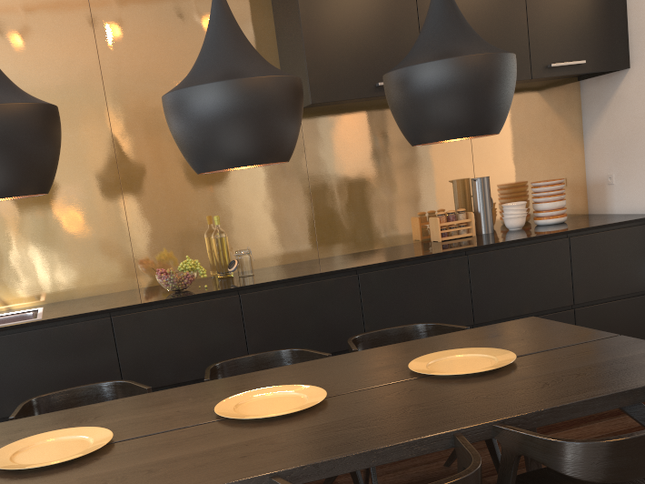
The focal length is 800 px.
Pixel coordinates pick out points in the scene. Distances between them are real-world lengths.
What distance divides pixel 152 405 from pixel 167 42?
2463mm

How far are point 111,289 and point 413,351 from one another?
2108 mm

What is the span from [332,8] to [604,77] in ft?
6.10

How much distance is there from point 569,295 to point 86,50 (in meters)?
2.94

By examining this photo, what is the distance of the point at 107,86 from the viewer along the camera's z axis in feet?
14.5

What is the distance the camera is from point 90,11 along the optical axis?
14.4ft

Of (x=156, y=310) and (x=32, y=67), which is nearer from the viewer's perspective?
(x=156, y=310)

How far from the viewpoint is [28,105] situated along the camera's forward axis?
2077 mm

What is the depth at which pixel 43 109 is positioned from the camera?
2.12m

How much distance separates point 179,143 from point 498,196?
3.22 meters

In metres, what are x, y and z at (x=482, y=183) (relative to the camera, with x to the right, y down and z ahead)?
(0.96, -0.34, 4.93)

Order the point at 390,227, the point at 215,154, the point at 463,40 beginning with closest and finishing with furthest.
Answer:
the point at 215,154
the point at 463,40
the point at 390,227

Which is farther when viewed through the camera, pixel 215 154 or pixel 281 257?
pixel 281 257

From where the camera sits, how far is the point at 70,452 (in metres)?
2.24

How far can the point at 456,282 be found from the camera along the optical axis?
4315 millimetres

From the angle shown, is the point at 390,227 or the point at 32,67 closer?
the point at 32,67

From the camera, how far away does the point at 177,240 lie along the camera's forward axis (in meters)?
4.54

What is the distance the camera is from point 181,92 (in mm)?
2239

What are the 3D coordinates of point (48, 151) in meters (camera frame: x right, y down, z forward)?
(-0.72, -0.24, 2.15)

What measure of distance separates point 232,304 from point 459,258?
4.09ft

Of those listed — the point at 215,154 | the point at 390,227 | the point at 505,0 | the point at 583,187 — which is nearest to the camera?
the point at 215,154

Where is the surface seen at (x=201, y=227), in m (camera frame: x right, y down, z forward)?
(-0.69, -0.08, 4.58)

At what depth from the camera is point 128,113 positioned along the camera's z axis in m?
4.44
